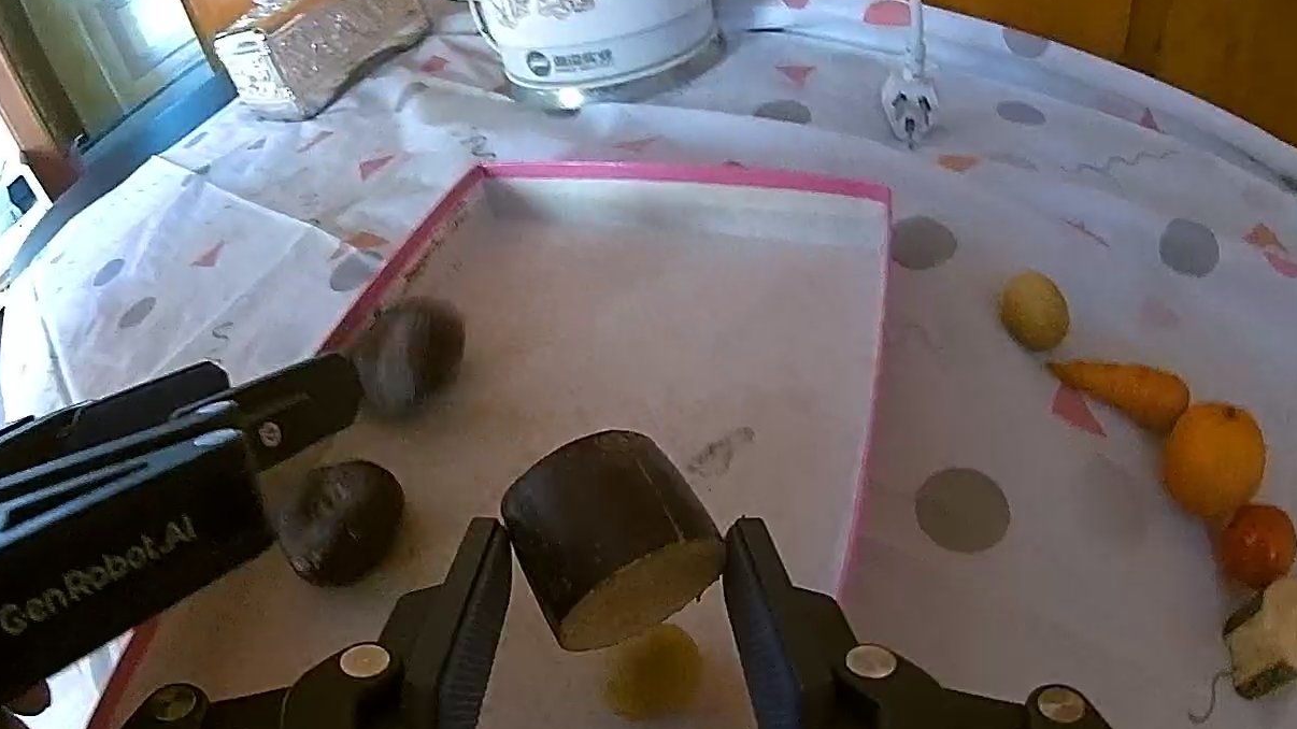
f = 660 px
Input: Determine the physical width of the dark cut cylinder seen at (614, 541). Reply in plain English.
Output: The true width of the dark cut cylinder seen at (614, 541) is 3.2 centimetres.
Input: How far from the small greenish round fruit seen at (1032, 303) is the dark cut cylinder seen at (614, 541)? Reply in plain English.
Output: The segment joining the dark cut cylinder seen at (614, 541) and the small greenish round fruit seen at (1032, 303) has a length of 18.3 centimetres.
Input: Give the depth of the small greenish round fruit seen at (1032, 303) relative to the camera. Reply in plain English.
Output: From the viewpoint of this photo, the small greenish round fruit seen at (1032, 303) is 19.9 centimetres away.
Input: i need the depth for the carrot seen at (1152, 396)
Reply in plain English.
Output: The carrot seen at (1152, 396) appears at a camera distance of 17.0 centimetres.
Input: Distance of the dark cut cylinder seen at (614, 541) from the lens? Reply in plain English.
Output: In this image, the depth of the dark cut cylinder seen at (614, 541) is roughly 10.2 centimetres.
